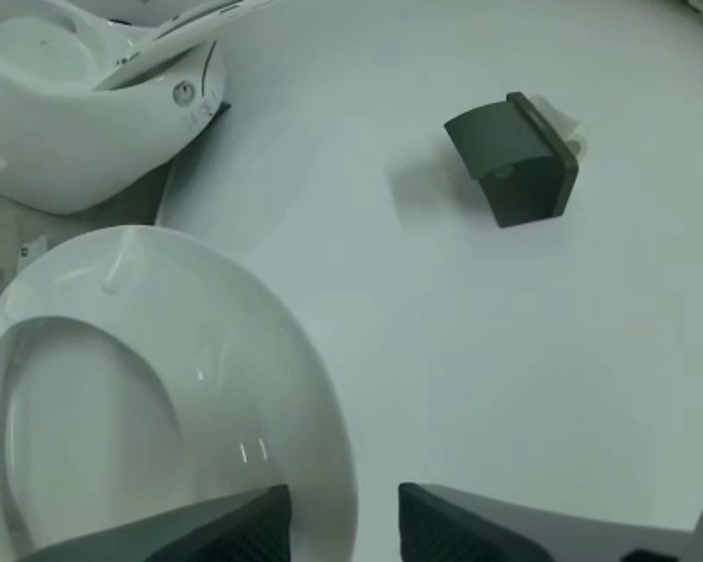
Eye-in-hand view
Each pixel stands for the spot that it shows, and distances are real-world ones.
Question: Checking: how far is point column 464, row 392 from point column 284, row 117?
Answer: 0.843 m.

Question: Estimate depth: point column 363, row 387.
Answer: 0.369 m.

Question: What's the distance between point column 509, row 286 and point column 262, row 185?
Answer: 0.586 m.

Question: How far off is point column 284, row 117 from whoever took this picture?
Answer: 0.763 m.

